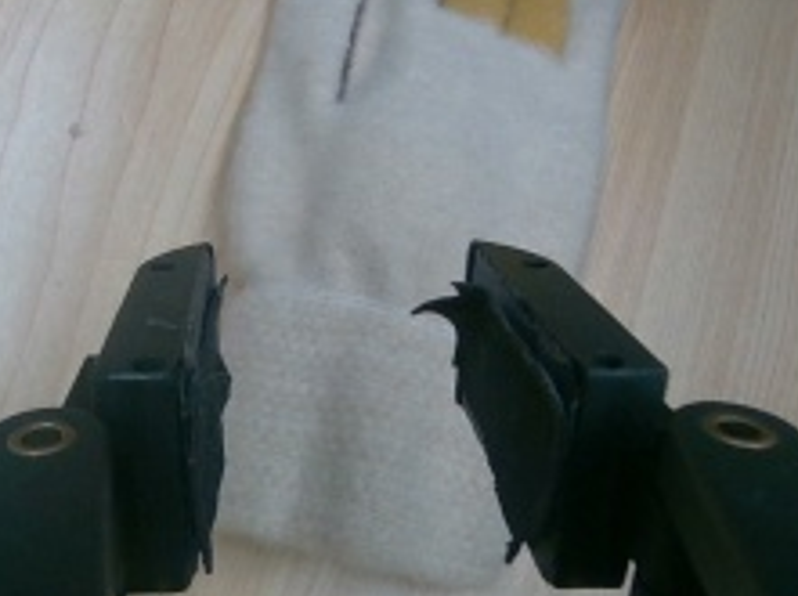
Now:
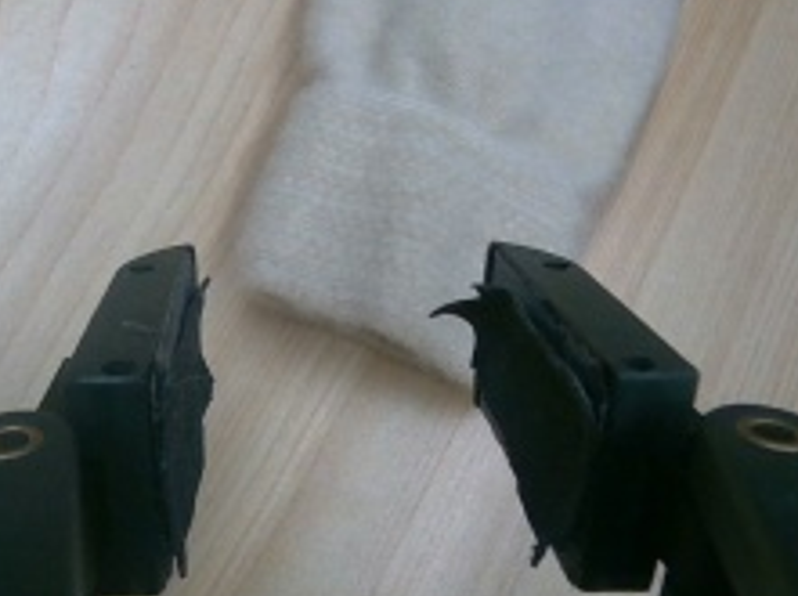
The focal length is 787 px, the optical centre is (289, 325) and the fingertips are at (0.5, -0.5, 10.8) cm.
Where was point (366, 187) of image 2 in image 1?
[313, 402]
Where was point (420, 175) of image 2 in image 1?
[367, 384]
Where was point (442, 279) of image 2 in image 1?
[402, 497]
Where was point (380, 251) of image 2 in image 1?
[338, 474]
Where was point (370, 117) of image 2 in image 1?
[307, 322]
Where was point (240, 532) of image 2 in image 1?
out of view
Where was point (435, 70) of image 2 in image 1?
[366, 262]
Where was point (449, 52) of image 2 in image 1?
[378, 243]
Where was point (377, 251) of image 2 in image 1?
[334, 474]
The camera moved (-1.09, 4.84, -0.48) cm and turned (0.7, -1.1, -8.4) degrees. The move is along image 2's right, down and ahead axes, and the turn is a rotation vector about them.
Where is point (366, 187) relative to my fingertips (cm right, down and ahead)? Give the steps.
Match in image 1: (313, 402)
Lens distortion: small
Without the rotation = (313, 402) rotated by (-0.7, 1.1, 8.4) degrees = (316, 416)
Parallax in y = 416 − 187 = 229 px
Pixels from centre = 416 − 325 = 91 px
Depth = (focal length × move down − pixels from centre × move ahead) / parallax = (787 × 4.84 − 91 × (-0.48)) / 229 = (3809.08 − (-43.68)) / 229 = 3852.76 / 229 = 16.8 cm
Right of the camera = (x − centre x) × depth / focal length = (366 − 289) × 16.8 / 787 = 1.6 cm
Down from the camera = (y − centre y) × depth / focal length = (187 − 325) × 16.8 / 787 = -2.9 cm
From the fingertips = (right, down, depth) − fingertips = (1.6, -2.9, 16.8) − (0.5, -0.5, 10.8) = (1.1, -2.4, 6.0) cm
Between the fingers? no
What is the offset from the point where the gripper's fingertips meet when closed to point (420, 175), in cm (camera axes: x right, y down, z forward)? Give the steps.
Match in image 1: (367, 384)
Lens distortion: small
Without the rotation = (367, 384) rotated by (-0.7, 1.1, 8.4) degrees = (372, 406)
Parallax in y = 406 − 175 = 231 px
Pixels from centre = 406 − 325 = 81 px
Depth = (focal length × move down − pixels from centre × move ahead) / parallax = (787 × 4.84 − 81 × (-0.48)) / 231 = (3809.08 − (-38.88)) / 231 = 3847.96 / 231 = 16.7 cm
Right of the camera = (x − centre x) × depth / focal length = (420 − 289) × 16.7 / 787 = 2.8 cm
Down from the camera = (y − centre y) × depth / focal length = (175 − 325) × 16.7 / 787 = -3.2 cm
From the fingertips = (right, down, depth) − fingertips = (2.8, -3.2, 16.7) − (0.5, -0.5, 10.8) = (2.3, -2.7, 5.9) cm
Between the fingers? no
